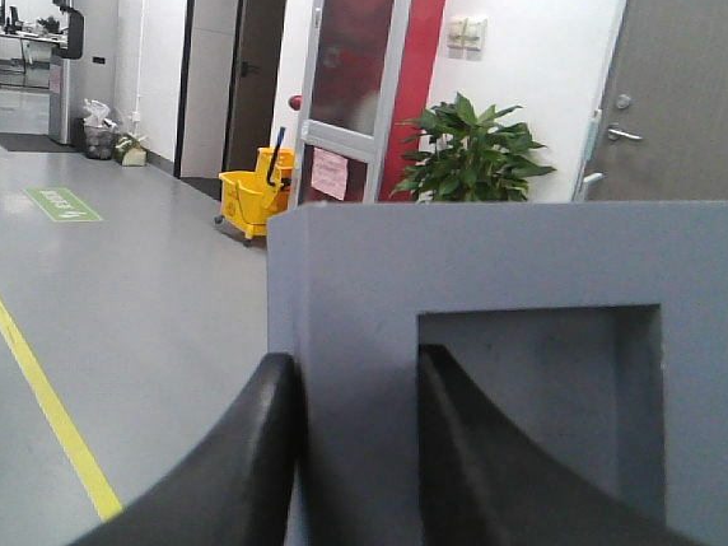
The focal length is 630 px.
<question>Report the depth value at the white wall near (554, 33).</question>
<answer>Approximately 2.41 meters.</answer>
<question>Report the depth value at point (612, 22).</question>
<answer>Approximately 2.24 meters.</answer>
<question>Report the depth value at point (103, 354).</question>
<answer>Approximately 2.17 meters.</answer>
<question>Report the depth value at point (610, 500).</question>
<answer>Approximately 0.07 meters.</answer>
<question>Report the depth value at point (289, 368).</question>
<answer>Approximately 0.11 meters.</answer>
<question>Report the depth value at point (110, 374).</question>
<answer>Approximately 2.06 meters.</answer>
